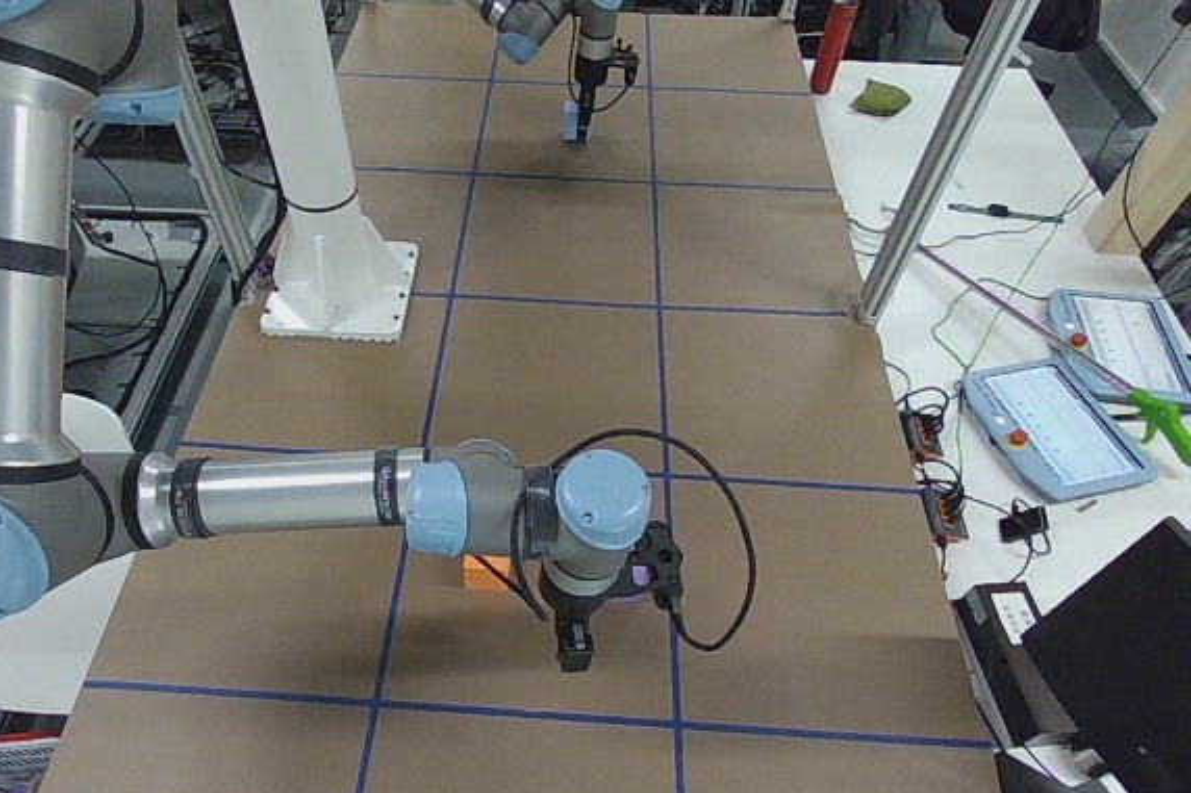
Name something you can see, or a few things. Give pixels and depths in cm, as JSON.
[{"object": "black laptop", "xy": [1115, 654], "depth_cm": 86.9}, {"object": "white labelled black box", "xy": [994, 623], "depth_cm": 113.0}, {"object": "aluminium frame post", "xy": [950, 163], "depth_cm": 115.1}, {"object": "green plastic grabber tool", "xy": [1156, 411], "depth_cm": 133.0}, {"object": "green bean bag", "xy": [879, 98], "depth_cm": 203.5}, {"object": "red bottle", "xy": [835, 32], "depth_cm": 196.7}]
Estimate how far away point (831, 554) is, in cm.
115.1
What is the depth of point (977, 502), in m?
1.32
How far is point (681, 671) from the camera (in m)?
1.04
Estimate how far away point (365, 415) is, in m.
1.30
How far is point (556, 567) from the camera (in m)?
0.68
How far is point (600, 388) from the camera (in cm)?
134.4
